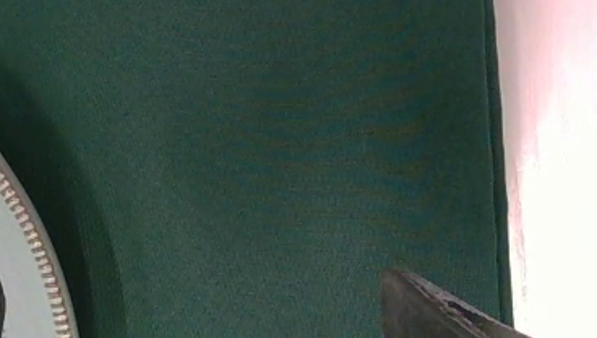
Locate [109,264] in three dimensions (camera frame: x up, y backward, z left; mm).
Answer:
(-28, -204, 57)

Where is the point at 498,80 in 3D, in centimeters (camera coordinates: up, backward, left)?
(2.2, -18.3, -4.8)

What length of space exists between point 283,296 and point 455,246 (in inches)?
1.89

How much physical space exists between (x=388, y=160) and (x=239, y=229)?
0.147 feet

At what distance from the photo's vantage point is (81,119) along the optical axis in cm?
19.7

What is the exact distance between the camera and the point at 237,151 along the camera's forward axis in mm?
192

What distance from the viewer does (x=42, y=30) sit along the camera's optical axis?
193mm

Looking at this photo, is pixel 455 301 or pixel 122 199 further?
pixel 122 199

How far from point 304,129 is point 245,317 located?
5.7cm

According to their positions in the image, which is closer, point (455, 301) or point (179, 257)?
point (455, 301)

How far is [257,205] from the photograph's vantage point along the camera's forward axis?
0.635 feet

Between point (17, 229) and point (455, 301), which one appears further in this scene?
point (17, 229)

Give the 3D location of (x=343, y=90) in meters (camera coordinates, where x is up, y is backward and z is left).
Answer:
(0.020, -0.185, -0.011)

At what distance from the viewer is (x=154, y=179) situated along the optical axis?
0.20 metres

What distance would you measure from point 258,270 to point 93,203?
5.2cm

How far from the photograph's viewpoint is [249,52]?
7.32 inches

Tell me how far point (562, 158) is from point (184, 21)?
102 millimetres

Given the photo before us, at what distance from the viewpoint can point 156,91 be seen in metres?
0.19

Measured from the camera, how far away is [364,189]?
18.9cm

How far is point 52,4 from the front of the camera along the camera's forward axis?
19.1 cm
